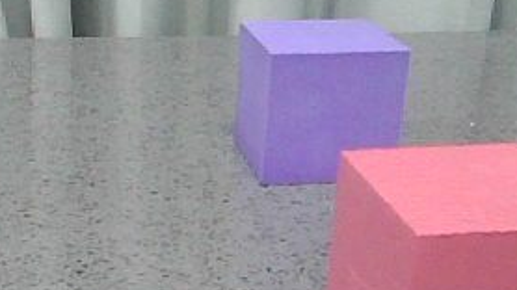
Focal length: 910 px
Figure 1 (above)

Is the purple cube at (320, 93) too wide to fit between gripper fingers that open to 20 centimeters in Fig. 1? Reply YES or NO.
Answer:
NO
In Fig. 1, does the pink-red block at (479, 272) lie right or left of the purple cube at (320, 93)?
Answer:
right
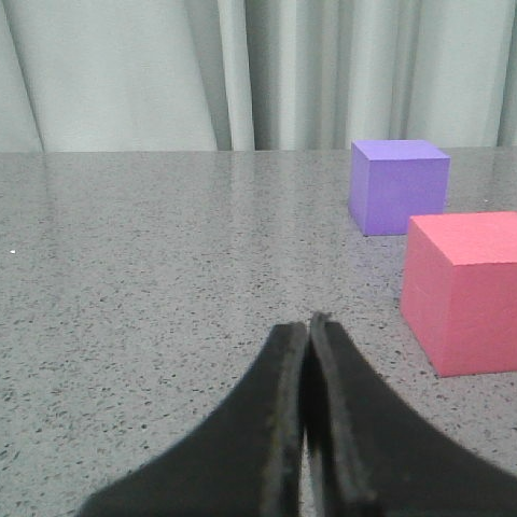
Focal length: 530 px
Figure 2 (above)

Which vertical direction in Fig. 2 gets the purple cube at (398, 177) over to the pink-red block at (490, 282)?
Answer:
down
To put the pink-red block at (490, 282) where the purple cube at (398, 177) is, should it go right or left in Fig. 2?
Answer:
left
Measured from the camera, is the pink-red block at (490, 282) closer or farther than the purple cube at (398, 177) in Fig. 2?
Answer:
closer
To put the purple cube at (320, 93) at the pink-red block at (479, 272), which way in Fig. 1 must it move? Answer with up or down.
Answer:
down
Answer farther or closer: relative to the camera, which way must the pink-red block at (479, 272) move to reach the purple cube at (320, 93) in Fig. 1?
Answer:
farther
